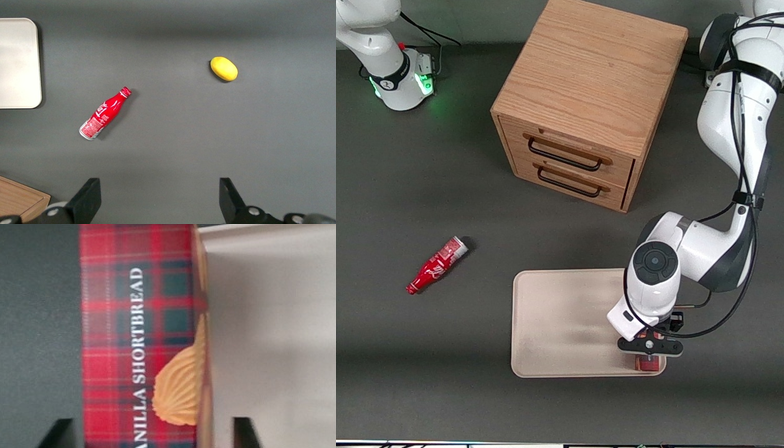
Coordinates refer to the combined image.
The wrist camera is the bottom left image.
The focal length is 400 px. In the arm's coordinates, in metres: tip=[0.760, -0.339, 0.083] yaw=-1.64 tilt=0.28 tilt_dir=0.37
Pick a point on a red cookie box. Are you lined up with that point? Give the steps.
Red cookie box: at (141, 379)
Going straight down, the gripper lands at: (149, 429)
Offset right in the picture: about 0.003 m
Offset up in the picture: about 0.024 m
Picture right, in the arm's axes = (cos(yaw), sin(yaw)) = (cos(-1.64), sin(-1.64)) = (-0.069, -0.998)
Picture up, in the arm's axes = (-sin(yaw), cos(yaw)) = (0.998, -0.069)
Move = offset right * picture right + offset up * picture up = 0.003 * (-0.069, -0.998) + 0.024 * (0.998, -0.069) = (0.024, -0.005) m
Target = tip + move = (0.760, -0.339) + (0.024, -0.005) = (0.784, -0.344) m
Distance to move = sqrt(0.024^2 + (-0.005)^2) = 0.025 m
Lined up (within 0.02 m)? 0.025 >= 0.02, so no
